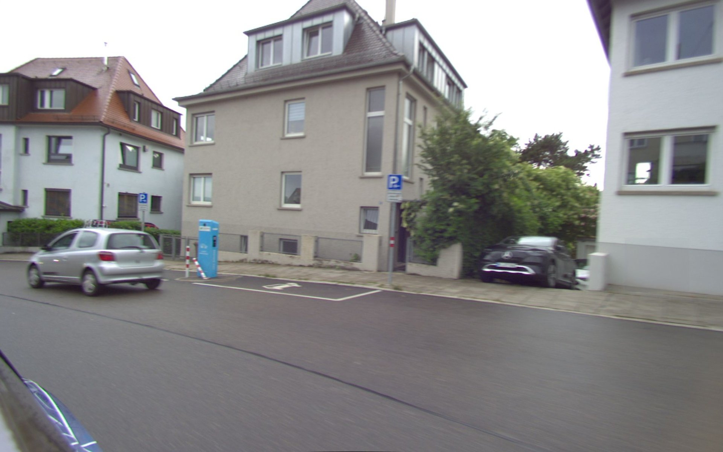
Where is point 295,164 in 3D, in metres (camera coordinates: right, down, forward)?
(-2.55, -2.48, 15.91)

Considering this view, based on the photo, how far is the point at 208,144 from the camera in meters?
18.7

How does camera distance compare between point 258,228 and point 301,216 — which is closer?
point 301,216

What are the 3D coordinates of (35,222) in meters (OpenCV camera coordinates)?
(-18.29, -0.13, 21.44)

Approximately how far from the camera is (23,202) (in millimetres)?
22375

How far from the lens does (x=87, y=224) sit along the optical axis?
19855 millimetres

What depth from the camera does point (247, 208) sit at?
17303mm

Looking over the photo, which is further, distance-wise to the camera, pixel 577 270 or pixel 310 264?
pixel 310 264

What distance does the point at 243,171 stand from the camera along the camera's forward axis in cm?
1750

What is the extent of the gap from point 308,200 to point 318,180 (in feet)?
2.95

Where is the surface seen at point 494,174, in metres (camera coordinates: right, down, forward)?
(4.26, -1.49, 11.54)

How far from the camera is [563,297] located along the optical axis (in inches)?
334

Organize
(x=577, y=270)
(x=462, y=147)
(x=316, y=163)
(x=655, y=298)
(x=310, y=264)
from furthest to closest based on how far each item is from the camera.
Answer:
(x=316, y=163)
(x=310, y=264)
(x=577, y=270)
(x=462, y=147)
(x=655, y=298)

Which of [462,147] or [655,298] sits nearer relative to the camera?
[655,298]

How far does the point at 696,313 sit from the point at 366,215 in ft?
32.4

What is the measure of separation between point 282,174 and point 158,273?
873 centimetres

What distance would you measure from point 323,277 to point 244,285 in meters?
2.42

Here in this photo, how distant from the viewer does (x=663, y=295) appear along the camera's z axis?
853 cm

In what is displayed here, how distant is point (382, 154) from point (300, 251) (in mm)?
4893

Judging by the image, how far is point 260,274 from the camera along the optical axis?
40.9ft

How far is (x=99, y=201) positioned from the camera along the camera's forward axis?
21539mm

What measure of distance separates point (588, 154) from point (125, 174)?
124 feet

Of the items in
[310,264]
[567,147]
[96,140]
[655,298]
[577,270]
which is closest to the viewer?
[655,298]
